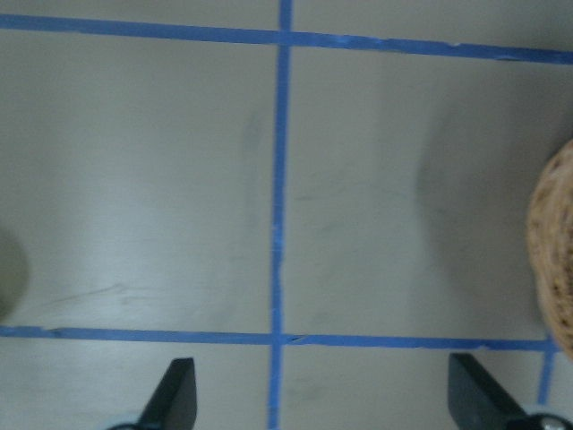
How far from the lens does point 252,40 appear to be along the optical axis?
30.4cm

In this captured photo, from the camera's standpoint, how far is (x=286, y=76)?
1.017 ft

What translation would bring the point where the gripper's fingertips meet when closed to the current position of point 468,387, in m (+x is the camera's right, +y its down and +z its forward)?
(0.044, -0.004, -0.032)

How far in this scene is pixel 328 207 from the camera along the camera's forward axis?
0.33 meters

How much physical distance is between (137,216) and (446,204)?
244 millimetres

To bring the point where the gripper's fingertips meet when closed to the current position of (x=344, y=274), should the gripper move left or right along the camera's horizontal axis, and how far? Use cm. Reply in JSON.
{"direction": "right", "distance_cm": 3.4}

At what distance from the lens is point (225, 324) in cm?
34.3

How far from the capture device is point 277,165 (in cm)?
32.1

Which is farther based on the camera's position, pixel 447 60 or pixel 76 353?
pixel 76 353

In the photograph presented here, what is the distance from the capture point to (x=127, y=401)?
0.35 metres

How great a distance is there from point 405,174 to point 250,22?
16.2 centimetres

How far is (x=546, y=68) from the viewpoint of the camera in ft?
1.04

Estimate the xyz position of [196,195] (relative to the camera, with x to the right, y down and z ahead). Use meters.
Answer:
(-0.071, -0.015, 0.323)

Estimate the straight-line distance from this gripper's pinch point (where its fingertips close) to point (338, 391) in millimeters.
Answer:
222

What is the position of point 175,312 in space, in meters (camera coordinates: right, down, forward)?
(-0.092, 0.079, 0.339)

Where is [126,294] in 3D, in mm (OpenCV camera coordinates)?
(-130, 64, 335)

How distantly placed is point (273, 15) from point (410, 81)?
11.3 centimetres

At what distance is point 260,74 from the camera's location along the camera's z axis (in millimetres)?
309

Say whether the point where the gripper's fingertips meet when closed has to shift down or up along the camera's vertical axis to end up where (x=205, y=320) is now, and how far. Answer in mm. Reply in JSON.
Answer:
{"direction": "down", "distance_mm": 29}

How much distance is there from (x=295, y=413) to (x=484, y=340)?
0.570ft

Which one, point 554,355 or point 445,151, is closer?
point 445,151

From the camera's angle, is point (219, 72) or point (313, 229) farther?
point (313, 229)

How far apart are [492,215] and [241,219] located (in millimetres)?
202

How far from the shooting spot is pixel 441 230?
336mm

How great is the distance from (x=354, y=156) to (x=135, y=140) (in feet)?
0.55
